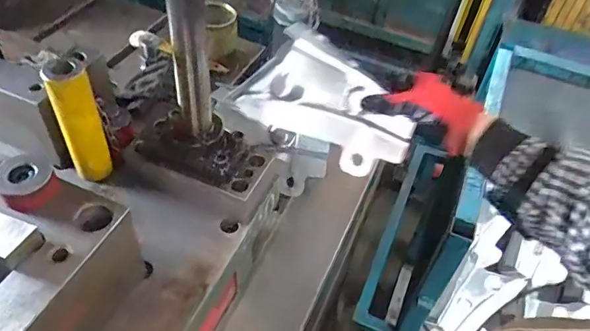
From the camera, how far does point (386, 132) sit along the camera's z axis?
1.833ft

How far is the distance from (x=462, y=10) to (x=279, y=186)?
1.587ft

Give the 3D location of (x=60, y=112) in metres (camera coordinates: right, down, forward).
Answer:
(-0.231, -0.052, 0.472)

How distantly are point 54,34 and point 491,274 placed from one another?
3.377 feet

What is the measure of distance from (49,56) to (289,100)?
50.1 cm

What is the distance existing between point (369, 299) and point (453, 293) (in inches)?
7.65

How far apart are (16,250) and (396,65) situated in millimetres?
1650

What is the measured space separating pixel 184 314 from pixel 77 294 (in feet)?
0.310

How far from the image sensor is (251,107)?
1.868 ft

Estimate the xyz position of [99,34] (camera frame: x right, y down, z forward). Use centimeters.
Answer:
(-40.7, -27.2, 99.9)

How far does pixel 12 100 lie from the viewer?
0.494 m

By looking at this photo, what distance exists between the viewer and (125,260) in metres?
0.437

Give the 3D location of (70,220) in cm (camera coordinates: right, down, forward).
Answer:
(-18.0, 4.4, 38.5)

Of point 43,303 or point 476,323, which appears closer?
point 43,303

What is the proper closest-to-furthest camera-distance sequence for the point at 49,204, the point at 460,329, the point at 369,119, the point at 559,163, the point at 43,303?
the point at 43,303
the point at 49,204
the point at 559,163
the point at 369,119
the point at 460,329

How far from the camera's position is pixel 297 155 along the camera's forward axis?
0.656m

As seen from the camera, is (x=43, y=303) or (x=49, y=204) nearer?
(x=43, y=303)

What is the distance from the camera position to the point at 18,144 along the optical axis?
0.559 m

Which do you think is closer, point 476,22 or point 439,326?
point 476,22

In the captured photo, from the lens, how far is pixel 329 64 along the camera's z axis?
1.825ft

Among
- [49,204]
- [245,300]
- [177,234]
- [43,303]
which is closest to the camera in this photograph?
[43,303]

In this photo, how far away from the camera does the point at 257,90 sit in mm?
544

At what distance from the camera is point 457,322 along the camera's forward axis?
3.360 feet
